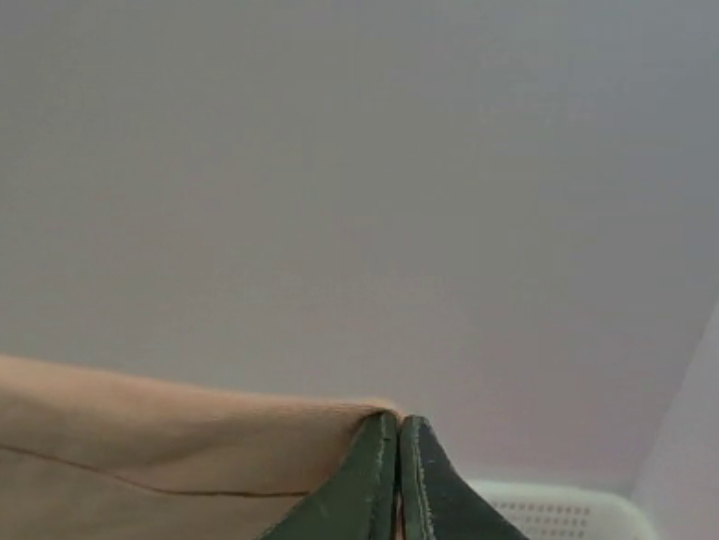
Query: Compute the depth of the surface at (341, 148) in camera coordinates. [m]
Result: 0.562 m
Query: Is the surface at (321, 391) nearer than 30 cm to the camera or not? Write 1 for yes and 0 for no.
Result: 0
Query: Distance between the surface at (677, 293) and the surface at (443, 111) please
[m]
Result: 0.274 m
